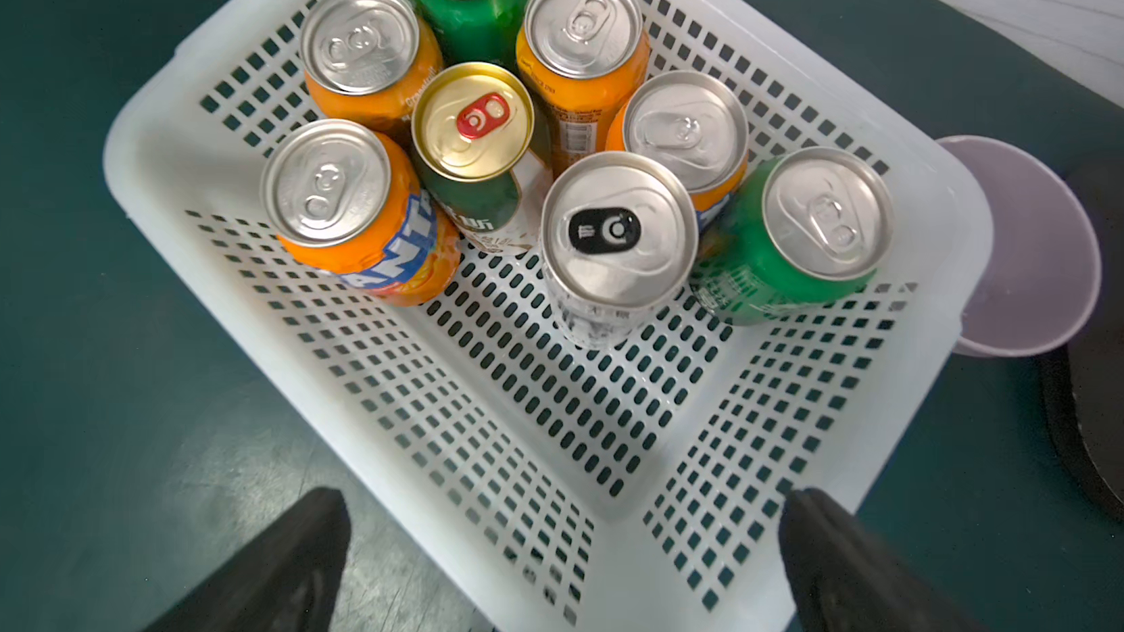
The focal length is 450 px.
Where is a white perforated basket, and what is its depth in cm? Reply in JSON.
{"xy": [589, 480], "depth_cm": 27.1}
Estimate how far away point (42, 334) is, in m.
0.301
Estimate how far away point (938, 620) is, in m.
0.062
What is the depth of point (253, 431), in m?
0.286
